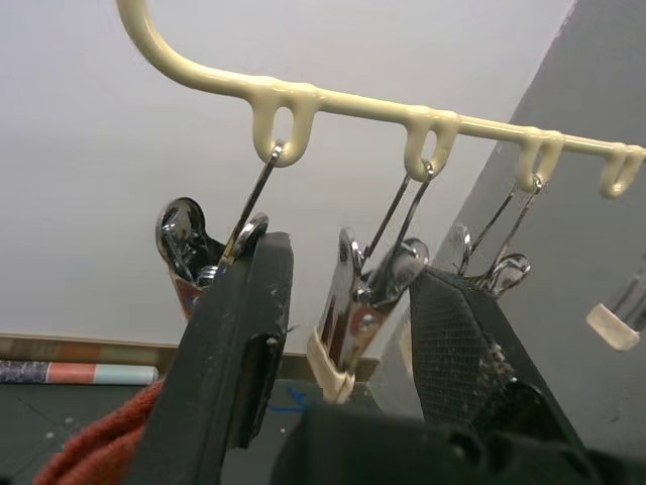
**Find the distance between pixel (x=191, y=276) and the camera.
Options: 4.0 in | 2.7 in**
4.0 in

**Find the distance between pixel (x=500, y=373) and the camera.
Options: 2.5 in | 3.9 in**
2.5 in

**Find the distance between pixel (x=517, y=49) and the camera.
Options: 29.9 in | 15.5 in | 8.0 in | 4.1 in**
29.9 in

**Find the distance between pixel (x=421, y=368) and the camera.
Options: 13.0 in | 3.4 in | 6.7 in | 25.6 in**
3.4 in

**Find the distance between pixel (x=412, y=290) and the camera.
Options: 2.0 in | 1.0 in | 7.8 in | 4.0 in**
4.0 in

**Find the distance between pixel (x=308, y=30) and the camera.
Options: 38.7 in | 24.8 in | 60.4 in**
24.8 in

